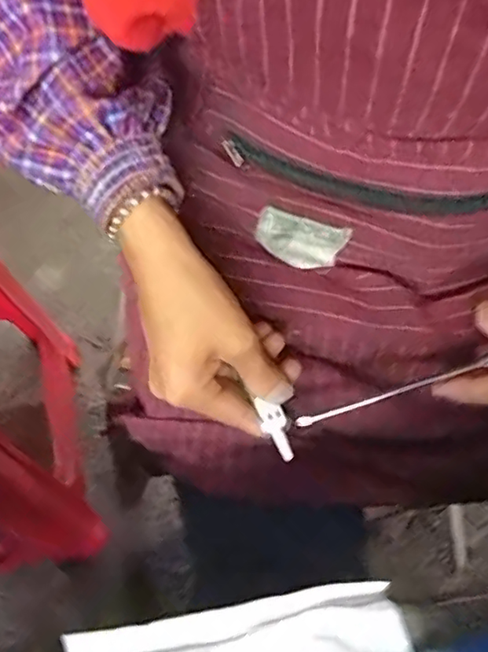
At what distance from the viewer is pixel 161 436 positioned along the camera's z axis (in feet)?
1.300

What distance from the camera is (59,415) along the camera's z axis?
28.98 inches

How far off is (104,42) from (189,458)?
0.797 ft

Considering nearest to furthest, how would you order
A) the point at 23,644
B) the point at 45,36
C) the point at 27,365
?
the point at 45,36 → the point at 23,644 → the point at 27,365

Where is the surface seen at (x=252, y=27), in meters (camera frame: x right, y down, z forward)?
(0.000, -0.117, 0.262)

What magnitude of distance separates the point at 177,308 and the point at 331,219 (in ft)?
0.352

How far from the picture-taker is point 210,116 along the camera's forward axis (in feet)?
1.235

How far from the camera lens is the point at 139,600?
0.741m

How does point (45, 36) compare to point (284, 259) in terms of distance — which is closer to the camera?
point (45, 36)

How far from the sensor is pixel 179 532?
0.803m

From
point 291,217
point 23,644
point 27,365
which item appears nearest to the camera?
point 291,217

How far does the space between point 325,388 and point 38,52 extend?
24.8 cm

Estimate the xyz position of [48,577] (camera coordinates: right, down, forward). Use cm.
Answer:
(-27.8, 35.7, 73.0)

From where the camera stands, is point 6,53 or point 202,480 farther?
point 202,480

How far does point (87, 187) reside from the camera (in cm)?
30.2

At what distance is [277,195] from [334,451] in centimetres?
16.4

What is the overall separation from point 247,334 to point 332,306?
3.36 inches

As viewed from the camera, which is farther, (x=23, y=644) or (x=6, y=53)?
(x=23, y=644)

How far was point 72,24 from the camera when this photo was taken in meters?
0.295

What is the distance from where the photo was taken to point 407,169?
337mm

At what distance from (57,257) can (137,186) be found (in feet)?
2.251

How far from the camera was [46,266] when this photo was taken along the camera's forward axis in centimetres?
92.4

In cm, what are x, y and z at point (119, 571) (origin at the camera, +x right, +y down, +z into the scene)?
(-18.1, 35.4, 75.4)
